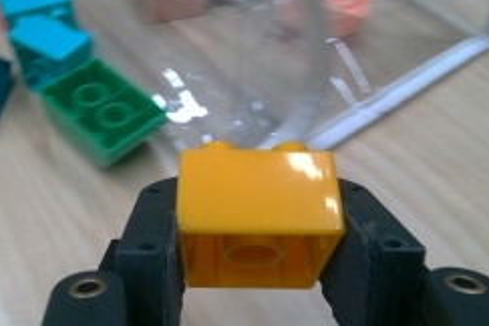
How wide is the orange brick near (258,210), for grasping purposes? 3.0 centimetres
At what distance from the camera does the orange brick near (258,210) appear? 7.8 centimetres
